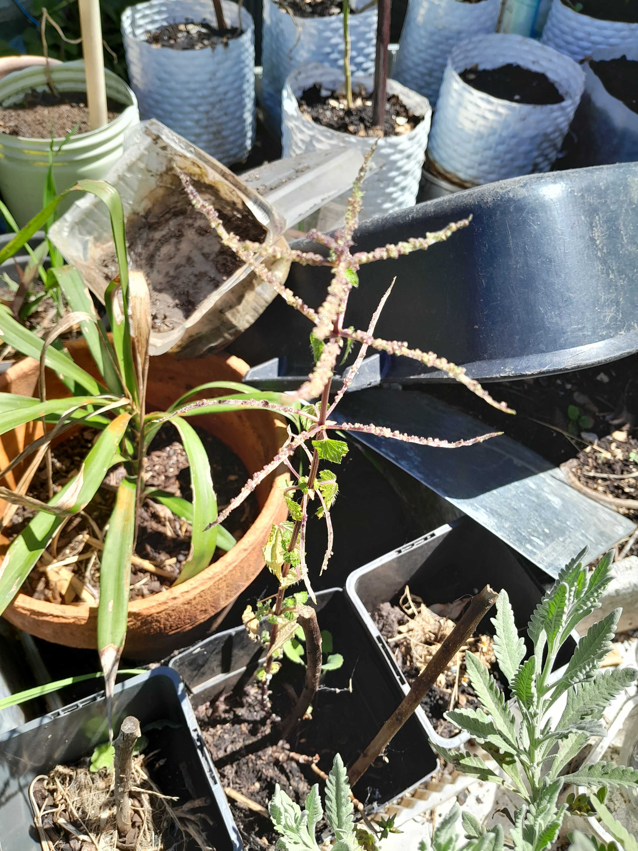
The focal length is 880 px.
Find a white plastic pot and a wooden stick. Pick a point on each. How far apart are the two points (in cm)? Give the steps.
White plastic pot: pixel (389, 151), depth ≈ 77.8 cm
Wooden stick: pixel (424, 681), depth ≈ 46.1 cm
Difference in the image plane ≈ 37.5 cm
Depth difference = 77.8 - 46.1 = 31.7 cm
Total distance = √(difference in the image plane² + depth difference²) = √(37.5² + 31.7²) = 49.1 cm
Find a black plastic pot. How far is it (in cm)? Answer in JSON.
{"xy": [354, 705], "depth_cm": 59.6}
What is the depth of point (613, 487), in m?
0.718
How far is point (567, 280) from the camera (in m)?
0.615
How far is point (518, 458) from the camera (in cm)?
67.0
